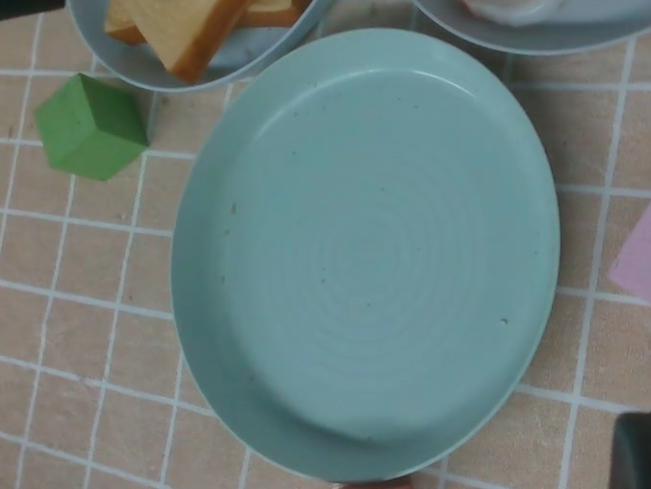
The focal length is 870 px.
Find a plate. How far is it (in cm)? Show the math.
Position in the image: (365, 253)
Endpoints: (333, 481), (397, 31)
Size in pixels = √((397 − 333)² + (481 − 31)²) = 455 px
Real size ≈ 18.4 cm
Distance = focal length × real size / size in pixels = 870 × 18.4 / 455 = 35.2 cm
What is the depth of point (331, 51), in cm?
37.7
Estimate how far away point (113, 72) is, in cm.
46.2
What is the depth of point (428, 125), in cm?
36.4
